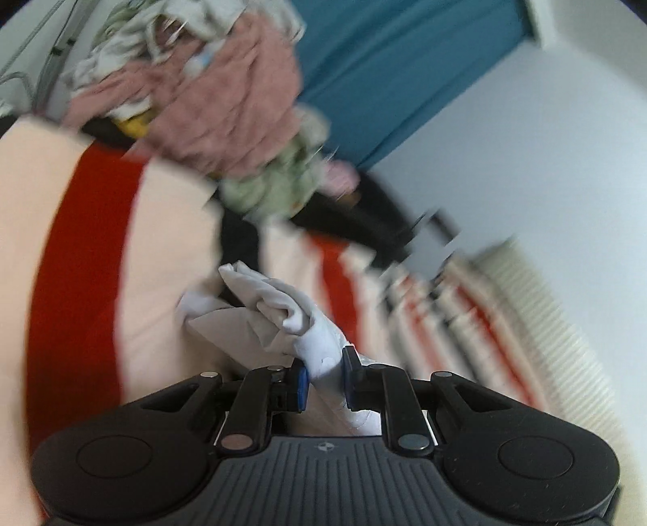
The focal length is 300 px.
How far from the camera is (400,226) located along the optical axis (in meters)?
1.500

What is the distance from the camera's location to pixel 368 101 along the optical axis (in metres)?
1.471

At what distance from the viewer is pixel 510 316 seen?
1.054 meters

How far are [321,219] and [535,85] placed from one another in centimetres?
158.3

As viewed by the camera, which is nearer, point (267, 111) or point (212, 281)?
point (212, 281)

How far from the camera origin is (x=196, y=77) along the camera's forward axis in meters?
0.630

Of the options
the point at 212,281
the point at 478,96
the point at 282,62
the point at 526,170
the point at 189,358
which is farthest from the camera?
the point at 478,96

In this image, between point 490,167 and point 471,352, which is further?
point 490,167

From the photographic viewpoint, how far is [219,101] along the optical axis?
0.690m

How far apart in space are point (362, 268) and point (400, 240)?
87.2cm

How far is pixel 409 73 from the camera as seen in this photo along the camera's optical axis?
1375mm

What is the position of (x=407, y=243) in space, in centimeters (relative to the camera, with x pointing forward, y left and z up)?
(155.9, -42.9, 21.4)

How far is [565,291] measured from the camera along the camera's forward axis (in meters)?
1.017

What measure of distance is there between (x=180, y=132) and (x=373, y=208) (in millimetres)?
1127

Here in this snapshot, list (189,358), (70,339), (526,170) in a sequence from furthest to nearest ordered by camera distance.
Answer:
(526,170) > (189,358) > (70,339)

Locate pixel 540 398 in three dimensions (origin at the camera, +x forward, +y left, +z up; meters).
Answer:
(0.856, -0.794, -0.427)

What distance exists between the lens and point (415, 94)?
1.503 metres

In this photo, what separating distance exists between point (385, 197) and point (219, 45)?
1182 millimetres

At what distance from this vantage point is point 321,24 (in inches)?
40.08

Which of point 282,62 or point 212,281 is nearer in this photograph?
point 212,281

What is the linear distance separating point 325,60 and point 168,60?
0.853 m

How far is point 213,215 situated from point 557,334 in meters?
1.258

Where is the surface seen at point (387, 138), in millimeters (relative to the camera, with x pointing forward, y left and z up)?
(1741, -388, 920)
